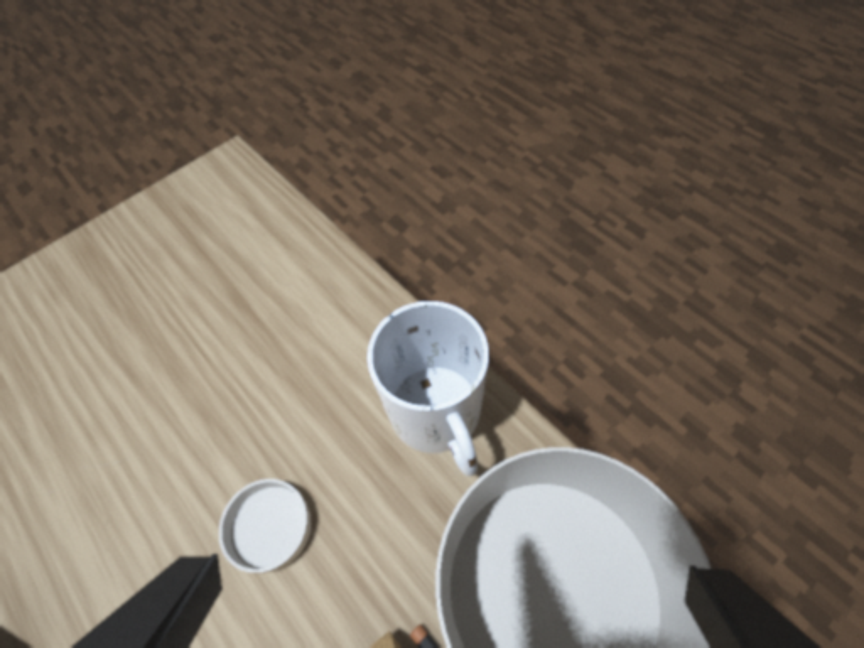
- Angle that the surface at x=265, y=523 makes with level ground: 0 degrees
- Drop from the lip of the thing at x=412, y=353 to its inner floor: 0.11 meters
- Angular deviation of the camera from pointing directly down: 29 degrees
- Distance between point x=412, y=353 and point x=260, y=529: 0.19 meters
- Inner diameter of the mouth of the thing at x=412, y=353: 0.08 meters
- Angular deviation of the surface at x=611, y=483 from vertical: 3 degrees
